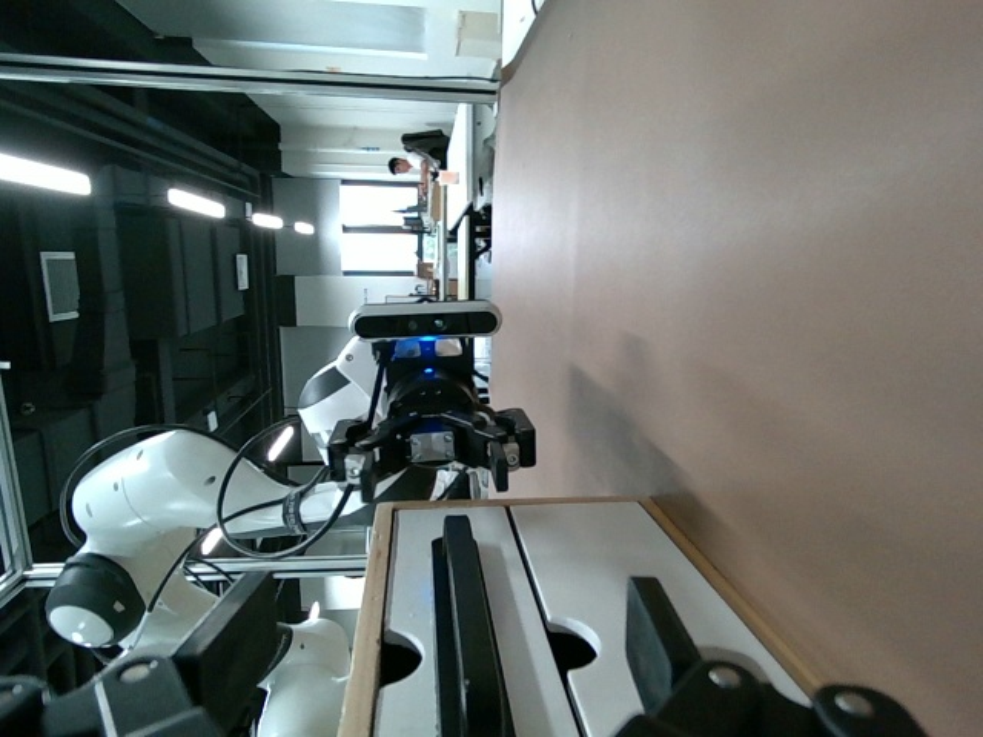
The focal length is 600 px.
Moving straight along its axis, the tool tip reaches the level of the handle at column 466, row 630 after 5.9 cm.
